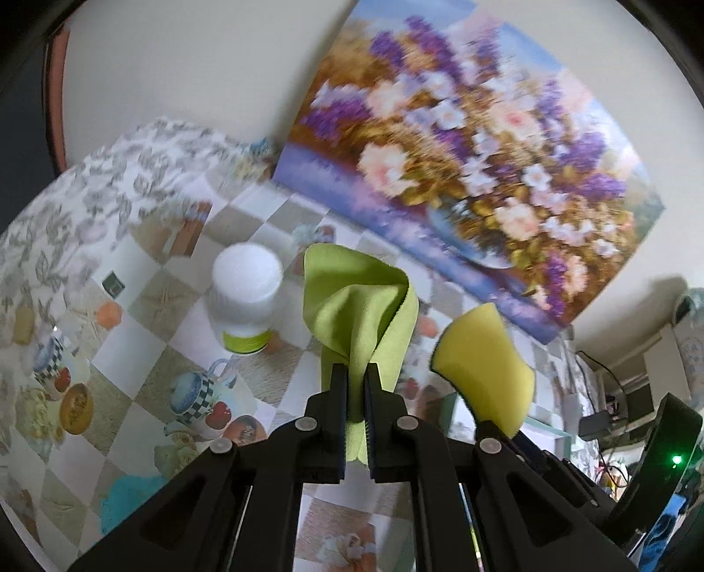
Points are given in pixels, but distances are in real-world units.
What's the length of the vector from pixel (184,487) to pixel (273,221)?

13.4 in.

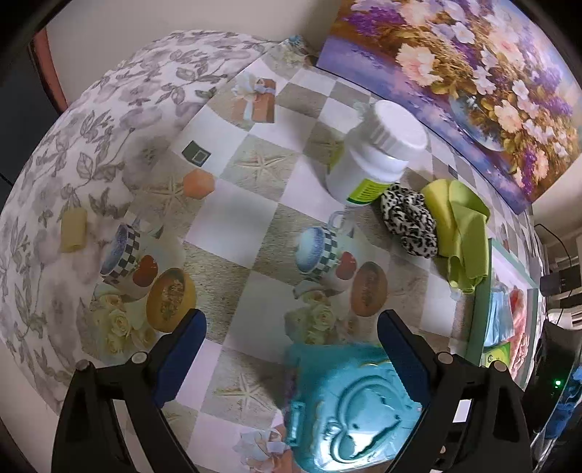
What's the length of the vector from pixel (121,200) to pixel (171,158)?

2.6 in.

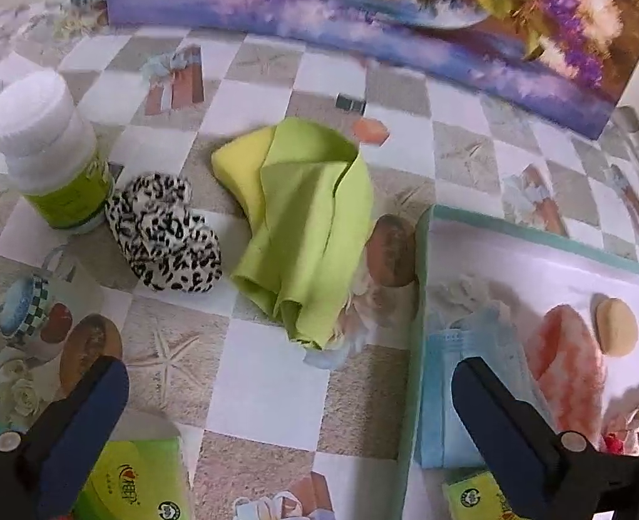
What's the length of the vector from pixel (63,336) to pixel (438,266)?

9.6 in.

